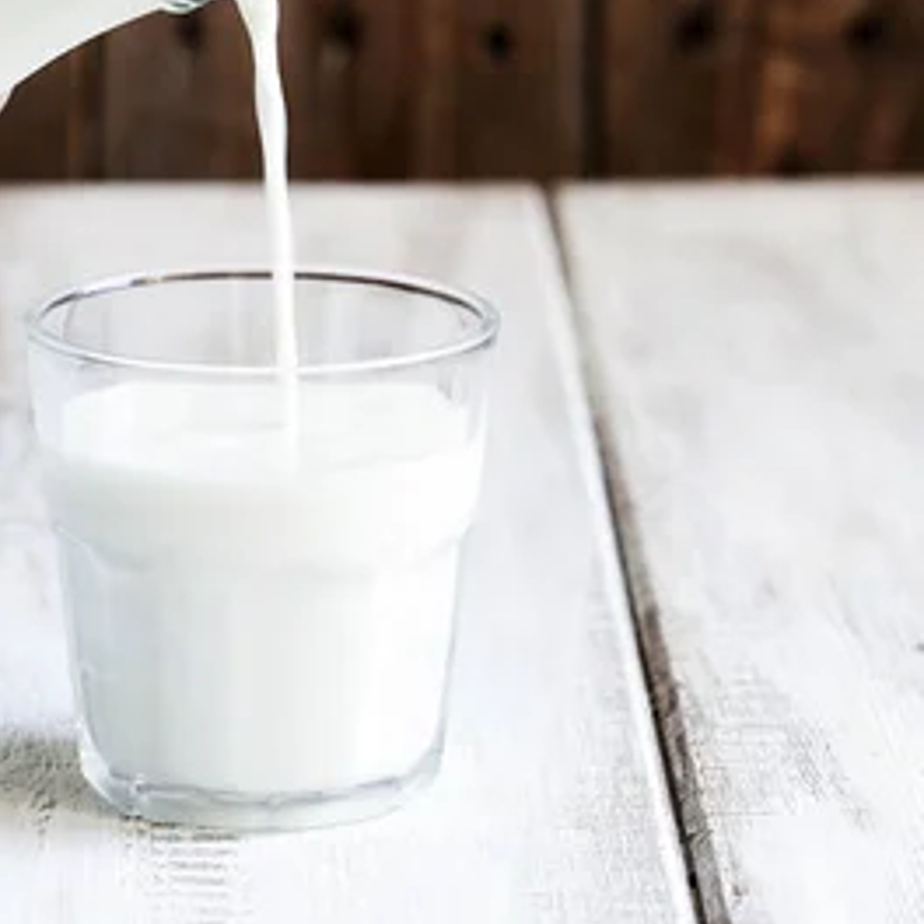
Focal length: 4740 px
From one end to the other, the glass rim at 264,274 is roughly 8.0 centimetres.
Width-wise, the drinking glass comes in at 9.1 centimetres.
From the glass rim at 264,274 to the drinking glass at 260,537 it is 7.7 centimetres.
